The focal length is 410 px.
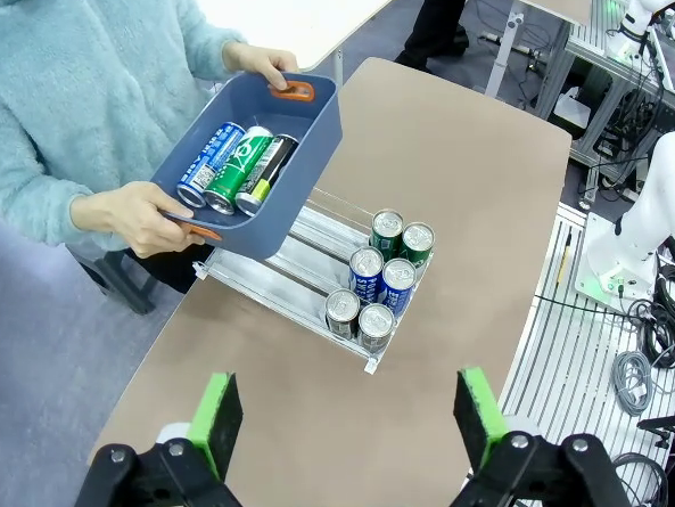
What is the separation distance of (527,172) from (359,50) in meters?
2.009

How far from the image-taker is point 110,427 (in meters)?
0.626

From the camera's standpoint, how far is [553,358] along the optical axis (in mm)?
803

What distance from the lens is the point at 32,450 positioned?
1333 mm

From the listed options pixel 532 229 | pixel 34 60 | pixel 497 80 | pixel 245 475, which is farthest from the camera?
pixel 497 80

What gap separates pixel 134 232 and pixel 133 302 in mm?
1269

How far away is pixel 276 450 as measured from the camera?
0.618m

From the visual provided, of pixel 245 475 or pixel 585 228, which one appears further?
pixel 585 228

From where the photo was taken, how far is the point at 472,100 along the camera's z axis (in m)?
0.969

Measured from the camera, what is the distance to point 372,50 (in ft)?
8.174

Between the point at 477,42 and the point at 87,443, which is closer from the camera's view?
the point at 87,443

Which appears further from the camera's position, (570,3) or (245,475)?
(570,3)

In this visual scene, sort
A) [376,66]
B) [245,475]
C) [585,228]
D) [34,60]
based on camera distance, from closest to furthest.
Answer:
[34,60], [245,475], [585,228], [376,66]

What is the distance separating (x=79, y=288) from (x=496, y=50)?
295.2 cm

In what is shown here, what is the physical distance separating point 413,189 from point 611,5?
1996 millimetres

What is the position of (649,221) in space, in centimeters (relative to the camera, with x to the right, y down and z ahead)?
(64.7, -6.5, 67.5)

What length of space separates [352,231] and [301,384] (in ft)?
1.000

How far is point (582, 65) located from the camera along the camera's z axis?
1.900m

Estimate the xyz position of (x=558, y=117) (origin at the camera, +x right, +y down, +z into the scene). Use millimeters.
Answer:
(1134, -698, 1817)

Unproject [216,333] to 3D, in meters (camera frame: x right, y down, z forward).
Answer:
(-0.218, 0.144, 0.710)

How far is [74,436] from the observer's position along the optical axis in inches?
54.71

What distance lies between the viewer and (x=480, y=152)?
89.0cm

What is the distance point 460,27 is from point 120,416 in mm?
2887
